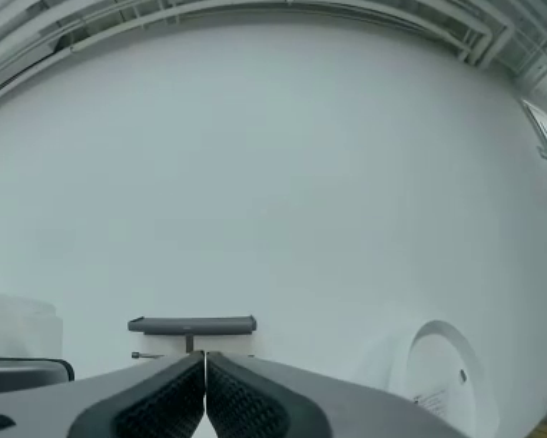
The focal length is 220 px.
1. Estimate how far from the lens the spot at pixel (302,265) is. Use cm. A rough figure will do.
The depth is 58 centimetres.
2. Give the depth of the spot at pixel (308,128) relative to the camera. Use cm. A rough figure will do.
76 centimetres, roughly.
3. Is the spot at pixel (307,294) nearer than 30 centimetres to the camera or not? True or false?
false
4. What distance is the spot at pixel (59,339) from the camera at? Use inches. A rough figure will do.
The spot at pixel (59,339) sits about 15 inches away.
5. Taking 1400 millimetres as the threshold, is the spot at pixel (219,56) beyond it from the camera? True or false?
false
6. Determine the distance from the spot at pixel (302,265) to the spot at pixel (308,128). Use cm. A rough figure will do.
Straight line: 47 centimetres.
